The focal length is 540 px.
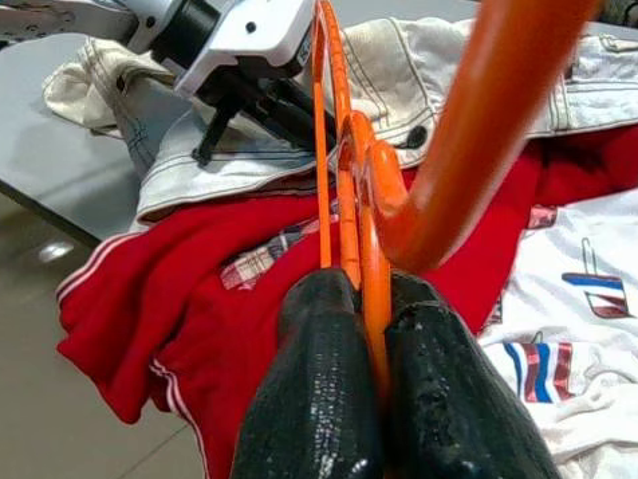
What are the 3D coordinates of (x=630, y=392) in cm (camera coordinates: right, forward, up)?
(15.3, 26.6, -7.5)

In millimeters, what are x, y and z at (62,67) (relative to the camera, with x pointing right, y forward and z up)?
(-242, 510, 162)

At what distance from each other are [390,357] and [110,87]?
374 mm

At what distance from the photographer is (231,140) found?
37.6cm

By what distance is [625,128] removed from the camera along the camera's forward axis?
0.364 meters

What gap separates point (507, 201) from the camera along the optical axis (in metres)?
0.356

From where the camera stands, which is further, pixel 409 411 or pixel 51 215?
pixel 51 215

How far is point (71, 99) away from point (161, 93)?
0.183 m

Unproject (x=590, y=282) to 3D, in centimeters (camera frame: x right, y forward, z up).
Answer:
(16.3, 32.7, -2.6)

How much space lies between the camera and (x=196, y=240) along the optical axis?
0.331 metres

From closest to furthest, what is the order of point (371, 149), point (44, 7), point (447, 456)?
1. point (447, 456)
2. point (371, 149)
3. point (44, 7)

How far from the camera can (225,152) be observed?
37.0 cm

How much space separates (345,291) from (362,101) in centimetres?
33.2

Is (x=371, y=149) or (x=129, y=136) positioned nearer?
(x=371, y=149)

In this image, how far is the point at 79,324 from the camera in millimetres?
317

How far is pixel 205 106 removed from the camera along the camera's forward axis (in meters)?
0.369

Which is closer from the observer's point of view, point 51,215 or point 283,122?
point 283,122

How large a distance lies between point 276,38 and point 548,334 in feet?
0.698

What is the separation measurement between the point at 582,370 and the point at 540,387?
2.6 cm

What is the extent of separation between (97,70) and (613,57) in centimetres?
35.9

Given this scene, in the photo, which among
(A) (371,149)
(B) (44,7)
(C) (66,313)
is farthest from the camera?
(C) (66,313)

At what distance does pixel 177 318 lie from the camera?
0.318 m

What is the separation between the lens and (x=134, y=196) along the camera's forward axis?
0.407 metres
